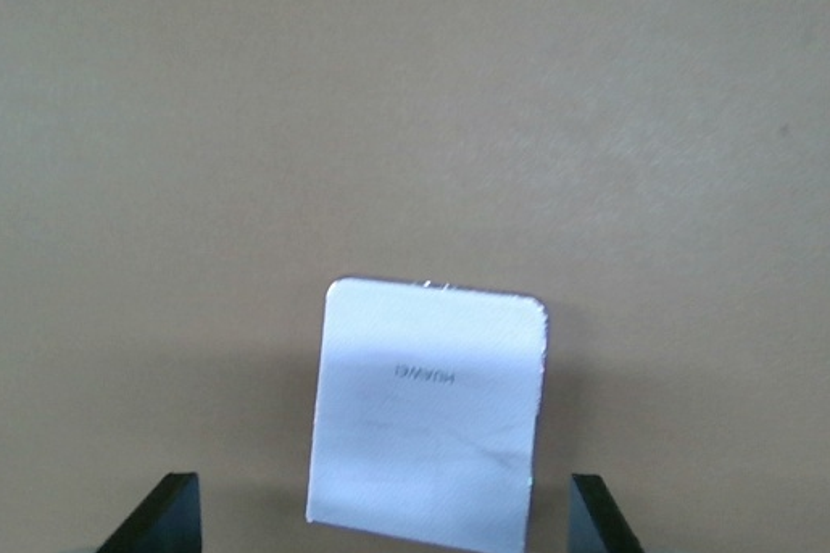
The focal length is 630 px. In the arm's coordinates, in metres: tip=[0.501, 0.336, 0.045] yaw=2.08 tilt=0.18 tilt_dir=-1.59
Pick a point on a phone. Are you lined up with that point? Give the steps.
Phone: pixel (429, 416)
Going straight down, the gripper lands at: (411, 442)
Gap right in the picture ≈ 0.007 m
Gap up in the picture ≈ 0.008 m
Picture right, in the arm's axes = (cos(yaw), sin(yaw)) = (cos(2.08), sin(2.08)) = (-0.487, 0.873)
Picture up, in the arm's axes = (-sin(yaw), cos(yaw)) = (-0.873, -0.487)
Move = gap right × picture right + gap up × picture up = 0.007 × (-0.487, 0.873) + 0.008 × (-0.873, -0.487) = (-0.010, 0.002) m
Goal = tip + move = (0.501, 0.336) + (-0.010, 0.002) = (0.491, 0.338) m
Length of the move = √((-0.010)² + 0.002²) = 0.010 m
Lined up (within 0.02 m)? 0.010 < 0.02, so yes
